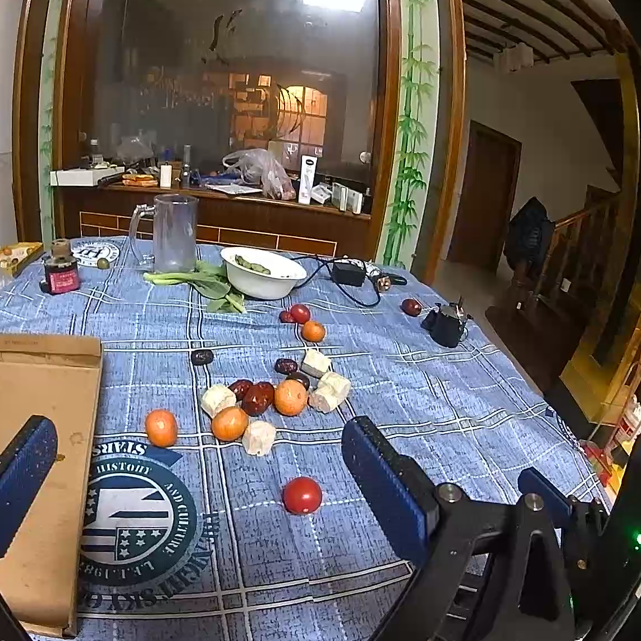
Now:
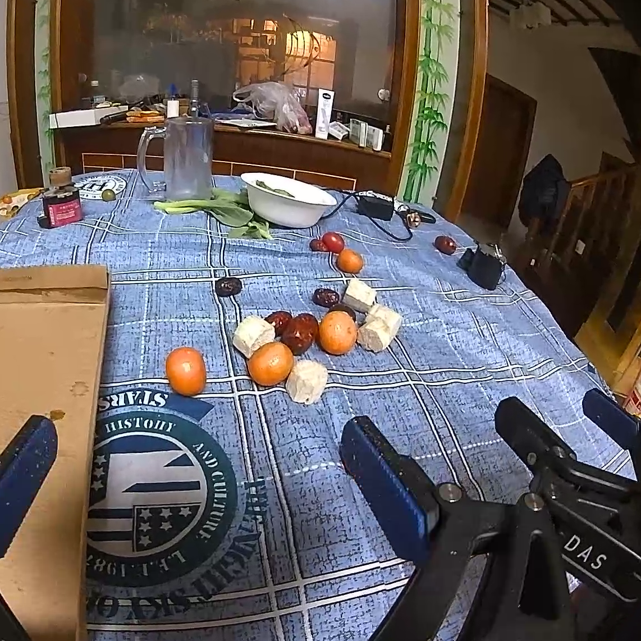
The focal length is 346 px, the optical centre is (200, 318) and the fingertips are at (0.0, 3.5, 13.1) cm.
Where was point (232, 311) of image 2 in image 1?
[203, 378]
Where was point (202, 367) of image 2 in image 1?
[174, 425]
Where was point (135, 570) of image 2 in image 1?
[116, 574]
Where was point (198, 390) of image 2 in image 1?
[170, 443]
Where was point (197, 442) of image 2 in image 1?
[168, 483]
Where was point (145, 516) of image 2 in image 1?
[125, 535]
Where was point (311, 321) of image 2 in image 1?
[267, 388]
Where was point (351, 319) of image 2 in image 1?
[302, 386]
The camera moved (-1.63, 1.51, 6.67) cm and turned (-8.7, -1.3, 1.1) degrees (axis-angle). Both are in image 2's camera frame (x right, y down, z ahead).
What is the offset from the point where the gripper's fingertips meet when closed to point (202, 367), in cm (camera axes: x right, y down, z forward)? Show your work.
Same point in image 1: (174, 425)
Lens distortion: too large to triangulate
Depth ≈ 23.3 cm
Right of the camera = (x − centre x) × depth ÷ focal length = (202 − 200) × 23.3 ÷ 346 = 0.1 cm
Down from the camera = (y − centre y) × depth ÷ focal length = (367 − 318) × 23.3 ÷ 346 = 3.3 cm
From the fingertips = (right, down, depth) − fingertips = (0.1, 3.3, 23.3) − (0.0, 3.5, 13.1) = (0.1, -0.2, 10.2) cm
Would the fingertips close on that exact spot? no
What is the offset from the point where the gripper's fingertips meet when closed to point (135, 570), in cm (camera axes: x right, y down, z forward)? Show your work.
Same point in image 1: (116, 574)
Lens distortion: too large to triangulate
Depth ≈ 14.1 cm
Right of the camera ≈ -3.3 cm
Down from the camera ≈ 13.0 cm
From the fingertips = (right, down, depth) − fingertips = (-3.3, 13.0, 14.1) − (0.0, 3.5, 13.1) = (-3.3, 9.5, 1.0) cm
Would the fingertips close on that exact spot? no
